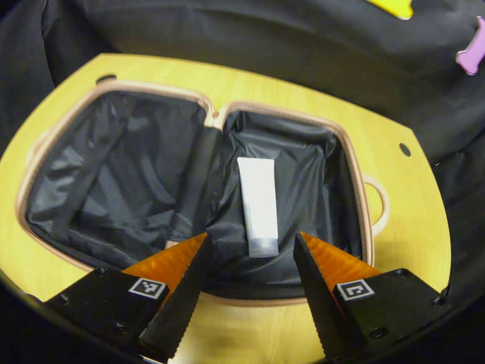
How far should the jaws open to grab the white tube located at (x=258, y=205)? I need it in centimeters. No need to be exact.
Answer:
approx. 4 centimeters
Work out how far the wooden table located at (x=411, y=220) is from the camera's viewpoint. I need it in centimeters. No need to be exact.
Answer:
approx. 34 centimeters
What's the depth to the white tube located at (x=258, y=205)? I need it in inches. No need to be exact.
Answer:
approx. 10 inches
